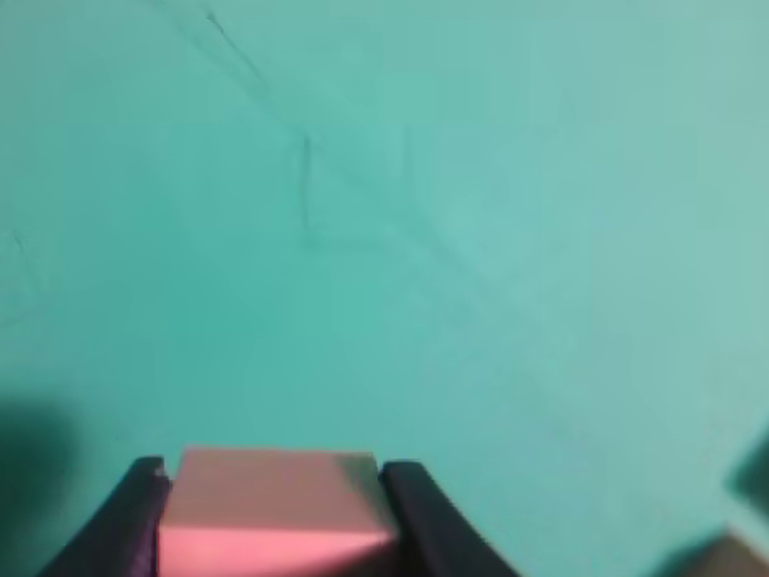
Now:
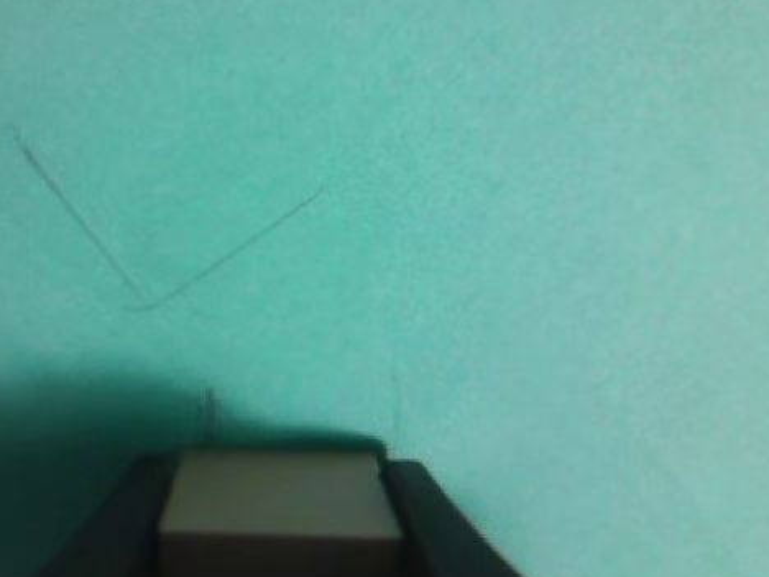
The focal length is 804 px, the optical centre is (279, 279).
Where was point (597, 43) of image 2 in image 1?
out of view
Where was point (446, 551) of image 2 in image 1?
on the gripper
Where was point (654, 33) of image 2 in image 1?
out of view
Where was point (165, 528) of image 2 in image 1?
on the gripper
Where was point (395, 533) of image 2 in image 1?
on the gripper
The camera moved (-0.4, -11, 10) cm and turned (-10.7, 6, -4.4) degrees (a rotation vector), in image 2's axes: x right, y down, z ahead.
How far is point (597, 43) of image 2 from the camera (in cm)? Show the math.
Same point in image 1: out of view, so can't triangulate
Depth by eye ≈ 10.6 cm
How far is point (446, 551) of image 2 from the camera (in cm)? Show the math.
Same point in image 1: it moves with the camera, so can't triangulate
Depth by eye ≈ 9.0 cm
